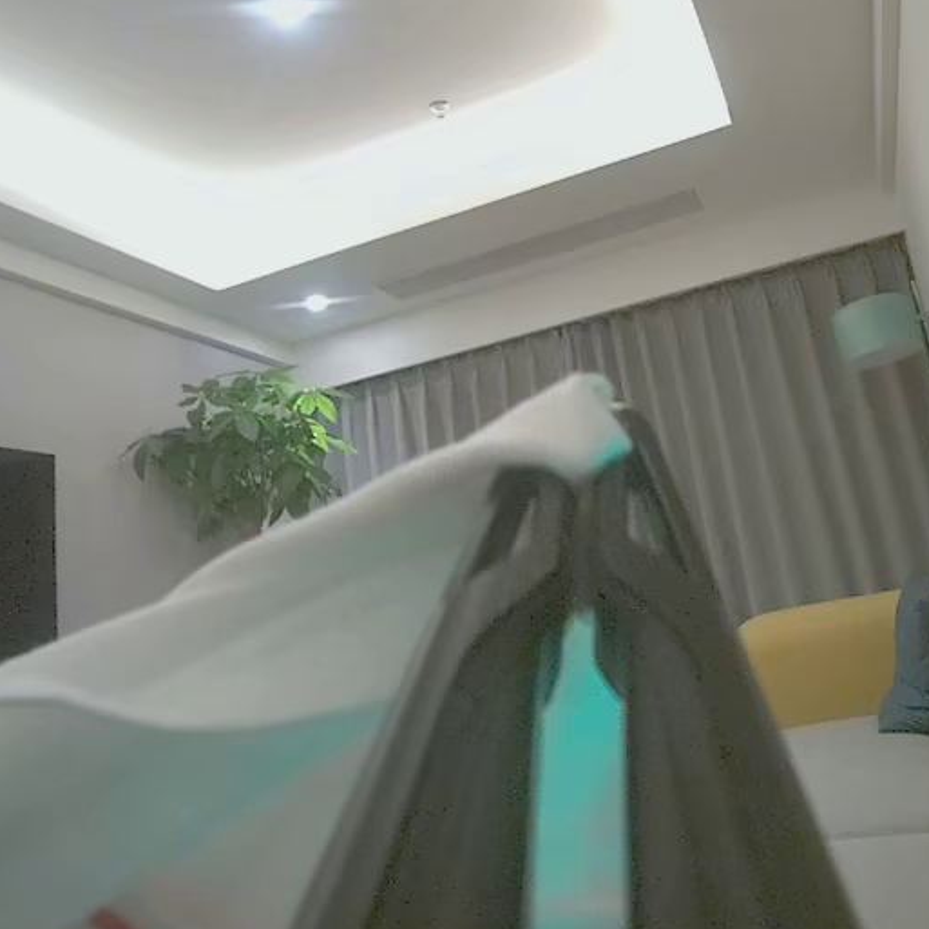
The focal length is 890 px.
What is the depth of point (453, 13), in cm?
255.4
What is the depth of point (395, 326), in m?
4.361
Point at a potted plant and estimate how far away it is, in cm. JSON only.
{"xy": [239, 460], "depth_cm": 348.5}
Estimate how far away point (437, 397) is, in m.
4.237
